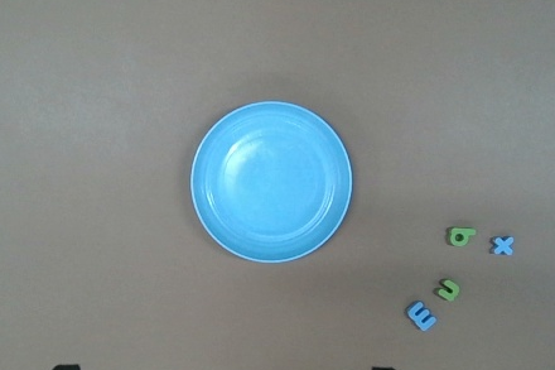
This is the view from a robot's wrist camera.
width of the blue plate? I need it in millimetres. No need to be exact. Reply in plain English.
Around 200 mm across.
